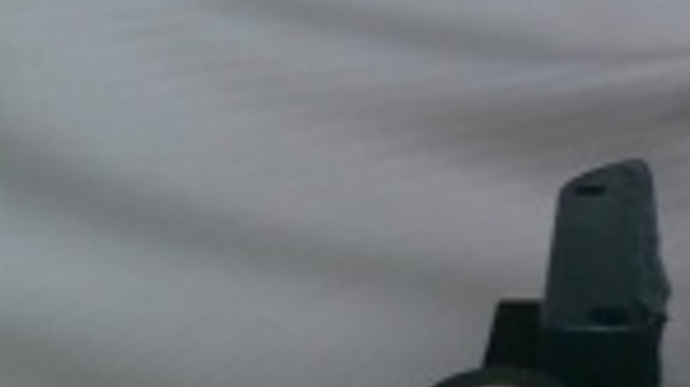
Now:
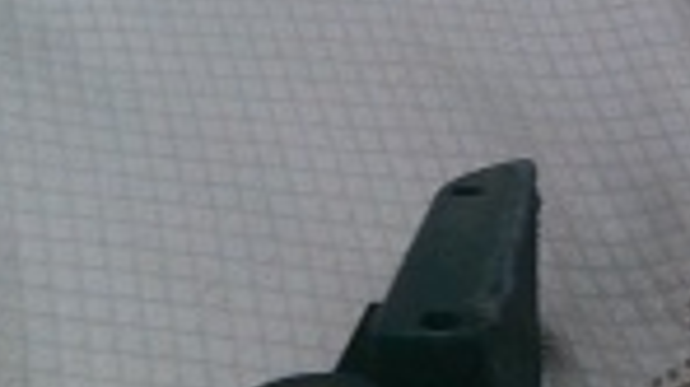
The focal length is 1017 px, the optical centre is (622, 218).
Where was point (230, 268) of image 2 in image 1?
out of view
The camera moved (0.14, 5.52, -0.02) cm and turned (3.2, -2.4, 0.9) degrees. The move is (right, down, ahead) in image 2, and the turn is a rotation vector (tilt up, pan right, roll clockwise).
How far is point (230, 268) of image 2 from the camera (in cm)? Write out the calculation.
In image 1: out of view, so can't triangulate
Depth ≈ 11.6 cm
